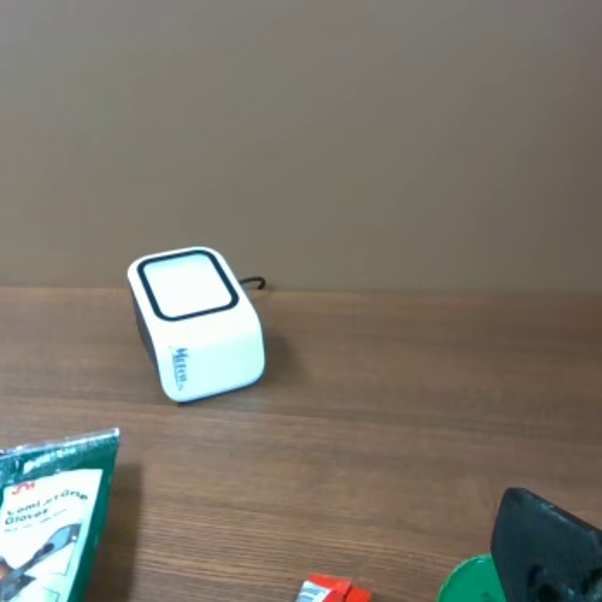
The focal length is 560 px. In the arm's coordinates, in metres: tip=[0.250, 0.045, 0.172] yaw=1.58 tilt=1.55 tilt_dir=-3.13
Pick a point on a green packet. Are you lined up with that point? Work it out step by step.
Green packet: pixel (31, 492)
Spot straight below the gripper: below the picture
Offset right in the picture ≈ -0.128 m
Offset up in the picture ≈ 0.184 m
Picture right, in the arm's axes = (cos(yaw), sin(yaw)) = (cos(1.58), sin(1.58)) = (-0.009, 1.000)
Picture up, in the arm's axes = (-sin(yaw), cos(yaw)) = (-1.000, -0.009)
Move = offset right × picture right + offset up × picture up = -0.128 × (-0.009, 1.000) + 0.184 × (-1.000, -0.009) = (-0.183, -0.130) m
New position = tip + move = (0.250, 0.045) + (-0.183, -0.130) = (0.067, -0.085) m
Length of the move = √((-0.183)² + (-0.130)²) = 0.224 m
Lined up (within 0.02 m)? 0.224 ≥ 0.02, so no
